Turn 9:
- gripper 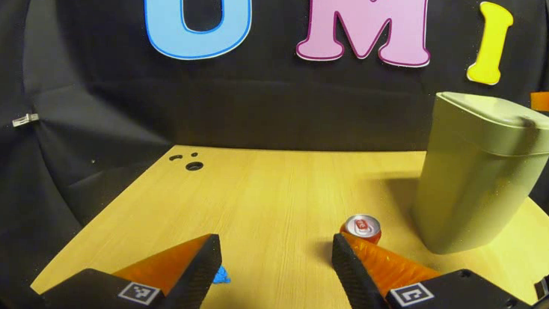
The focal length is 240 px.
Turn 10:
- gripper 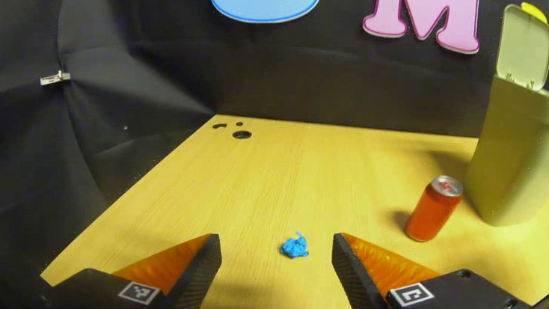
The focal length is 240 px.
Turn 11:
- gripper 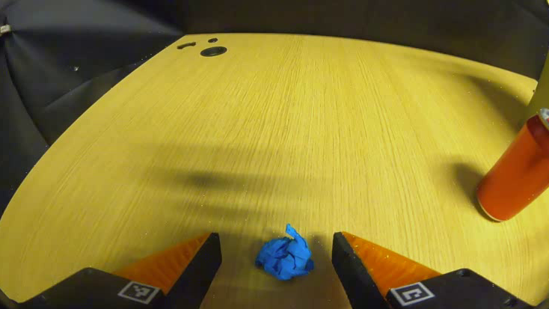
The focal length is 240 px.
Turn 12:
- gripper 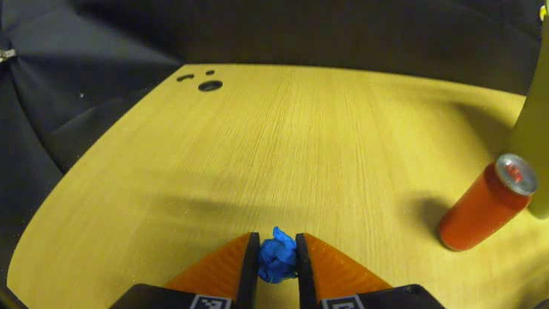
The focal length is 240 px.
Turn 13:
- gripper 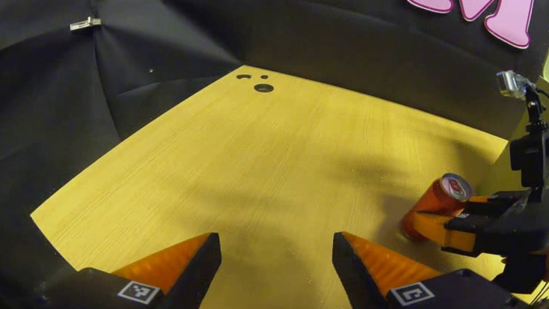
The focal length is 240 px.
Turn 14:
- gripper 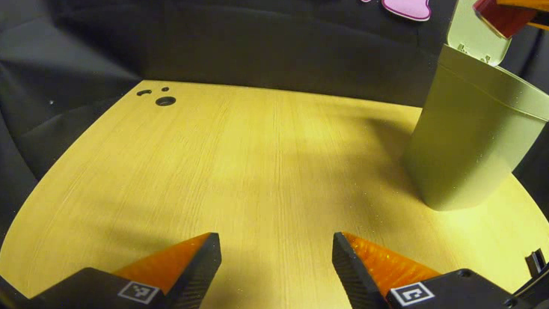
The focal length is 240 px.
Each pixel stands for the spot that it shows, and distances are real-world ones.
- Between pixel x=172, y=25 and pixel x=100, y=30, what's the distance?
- Roughly 21.9 centimetres.
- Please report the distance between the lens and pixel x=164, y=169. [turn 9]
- Around 65.0 centimetres.
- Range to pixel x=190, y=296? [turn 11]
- Pixel x=190, y=296 sits about 9.2 centimetres away.
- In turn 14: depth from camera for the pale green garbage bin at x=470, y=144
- 26.7 centimetres or so.
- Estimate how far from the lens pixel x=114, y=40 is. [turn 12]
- Looks like 43.6 centimetres.
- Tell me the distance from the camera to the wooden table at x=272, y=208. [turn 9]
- The camera is 51.1 centimetres from the wooden table at x=272, y=208.
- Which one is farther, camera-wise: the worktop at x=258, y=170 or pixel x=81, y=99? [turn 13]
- Pixel x=81, y=99 is more distant.
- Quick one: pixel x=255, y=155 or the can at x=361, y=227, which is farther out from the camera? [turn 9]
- Probably pixel x=255, y=155.
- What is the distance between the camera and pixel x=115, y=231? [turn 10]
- Around 30.9 centimetres.
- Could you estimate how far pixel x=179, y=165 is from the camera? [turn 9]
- Pixel x=179, y=165 sits about 67.1 centimetres away.
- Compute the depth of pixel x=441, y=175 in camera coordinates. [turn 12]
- It's about 28.0 centimetres away.
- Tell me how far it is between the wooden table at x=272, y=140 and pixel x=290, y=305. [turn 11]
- It's about 17.7 centimetres.
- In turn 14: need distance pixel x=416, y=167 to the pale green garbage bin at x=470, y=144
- The distance is about 15.8 centimetres.
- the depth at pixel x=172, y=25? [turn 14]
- Its depth is about 47.1 centimetres.
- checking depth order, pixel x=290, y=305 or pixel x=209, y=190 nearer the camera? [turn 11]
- Pixel x=290, y=305 is the nearer one.
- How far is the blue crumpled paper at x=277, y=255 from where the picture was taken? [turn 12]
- I'd estimate 12.5 centimetres.
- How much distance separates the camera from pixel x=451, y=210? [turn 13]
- Depth: 22.6 centimetres.
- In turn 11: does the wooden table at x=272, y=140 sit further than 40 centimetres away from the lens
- nope
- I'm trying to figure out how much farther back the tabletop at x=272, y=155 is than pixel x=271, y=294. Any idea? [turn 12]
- The tabletop at x=272, y=155 is 14.8 centimetres farther back.
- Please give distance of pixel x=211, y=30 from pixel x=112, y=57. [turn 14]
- 31.1 centimetres
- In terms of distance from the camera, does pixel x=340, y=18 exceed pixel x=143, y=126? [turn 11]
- yep
